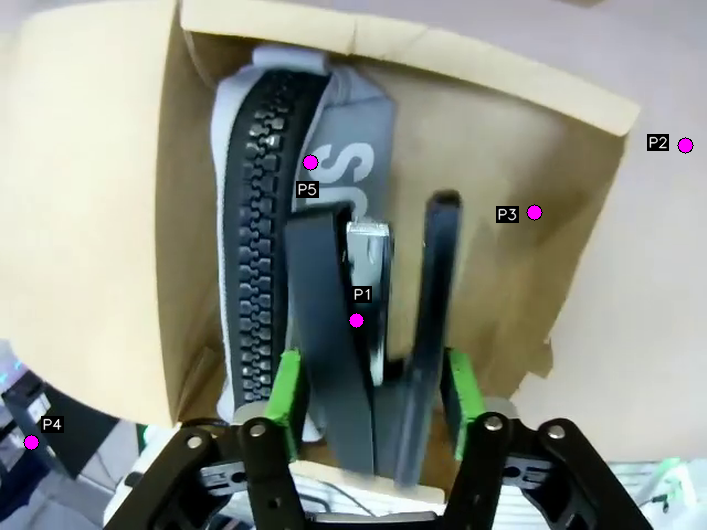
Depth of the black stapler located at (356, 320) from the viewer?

156 millimeters.

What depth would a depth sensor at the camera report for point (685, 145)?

180 millimeters.

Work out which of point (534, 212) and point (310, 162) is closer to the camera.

Point (310, 162).

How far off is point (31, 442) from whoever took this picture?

1435 millimeters.

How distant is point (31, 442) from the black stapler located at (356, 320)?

2244 millimeters.

